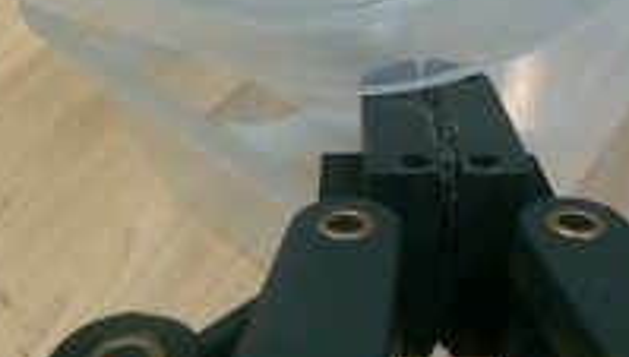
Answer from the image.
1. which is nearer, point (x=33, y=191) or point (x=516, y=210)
point (x=516, y=210)
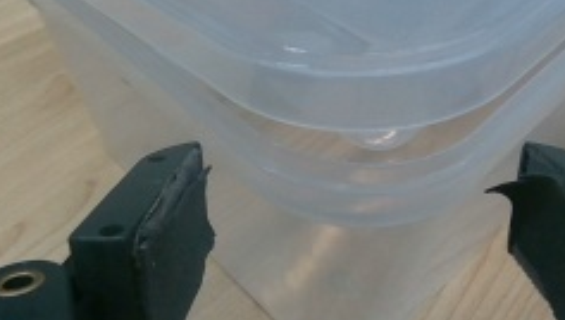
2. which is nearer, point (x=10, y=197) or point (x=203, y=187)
point (x=203, y=187)
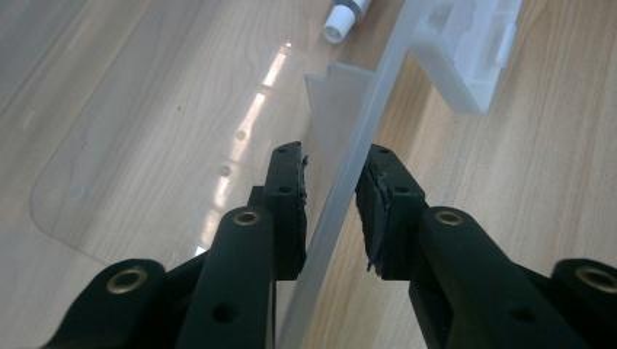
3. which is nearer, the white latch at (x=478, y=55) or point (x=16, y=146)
white latch at (x=478, y=55)
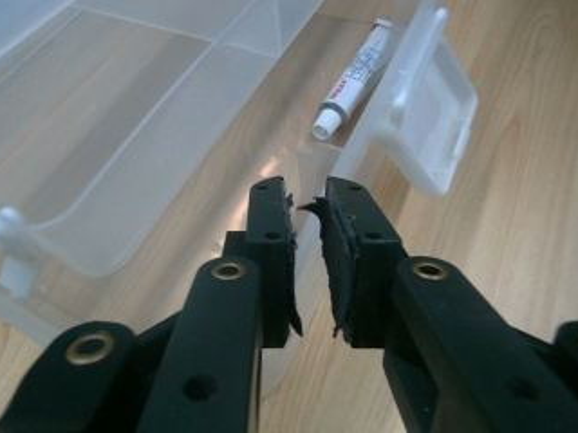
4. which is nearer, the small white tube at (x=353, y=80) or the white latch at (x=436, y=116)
white latch
